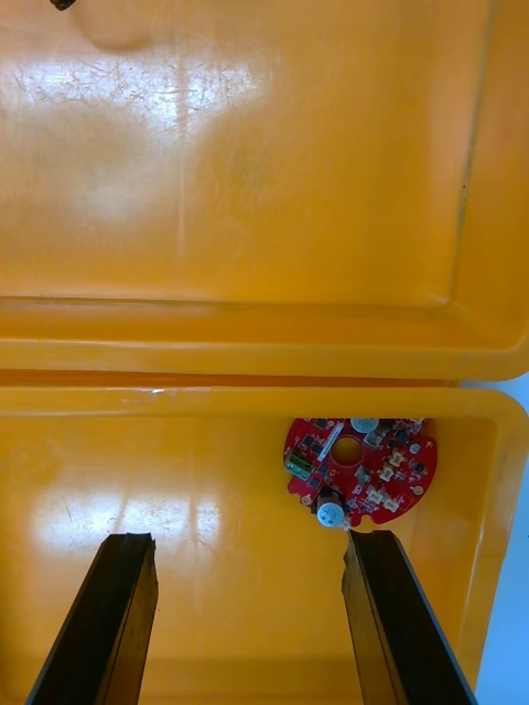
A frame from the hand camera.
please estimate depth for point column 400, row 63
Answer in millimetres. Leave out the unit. 214
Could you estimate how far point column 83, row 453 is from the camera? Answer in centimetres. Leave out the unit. 27.2
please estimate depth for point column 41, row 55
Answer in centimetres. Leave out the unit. 21.2
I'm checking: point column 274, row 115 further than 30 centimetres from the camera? Nope
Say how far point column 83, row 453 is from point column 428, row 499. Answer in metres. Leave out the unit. 0.219
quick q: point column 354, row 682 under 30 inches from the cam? Yep
